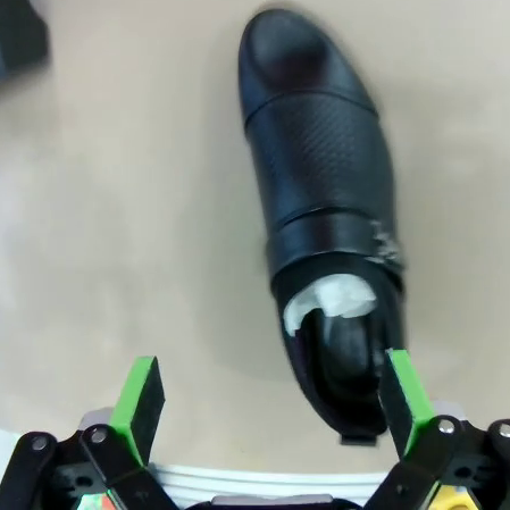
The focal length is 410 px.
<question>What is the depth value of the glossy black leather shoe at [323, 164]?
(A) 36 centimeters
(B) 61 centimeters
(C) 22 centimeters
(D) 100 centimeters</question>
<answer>C</answer>
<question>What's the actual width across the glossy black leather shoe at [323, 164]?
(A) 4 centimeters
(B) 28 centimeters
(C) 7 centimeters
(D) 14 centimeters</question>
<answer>C</answer>
